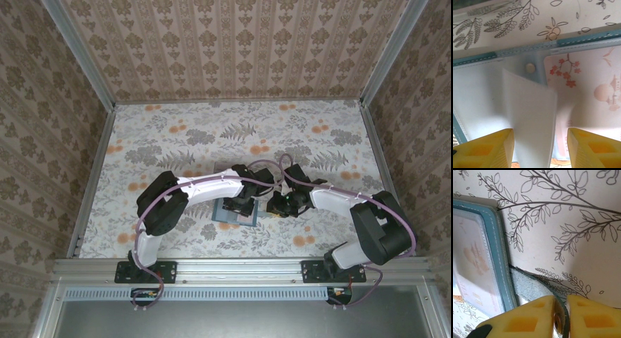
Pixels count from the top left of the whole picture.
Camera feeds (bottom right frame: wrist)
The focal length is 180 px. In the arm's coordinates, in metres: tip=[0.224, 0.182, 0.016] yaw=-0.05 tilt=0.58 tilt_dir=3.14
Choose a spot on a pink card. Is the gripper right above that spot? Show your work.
Pink card: at (468, 253)
Where the gripper would land: (563, 299)
Offset right in the image ~ -0.076 m
Offset up in the image ~ 0.005 m
Image right, in the arm's axes = (cos(yaw), sin(yaw)) = (cos(-0.05), sin(-0.05)) = (0.999, -0.050)
Image up, in the arm's axes = (-sin(yaw), cos(yaw)) = (0.050, 0.999)
Move = offset right * image right + offset up * image up = -0.076 * (0.999, -0.050) + 0.005 * (0.050, 0.999) = (-0.076, 0.009) m
Target = tip + move = (0.224, 0.182) + (-0.076, 0.009) = (0.148, 0.191) m
Distance to move = sqrt((-0.076)**2 + 0.009**2) = 0.077 m
Lined up (within 0.02 m)? 0.077 >= 0.02, so no
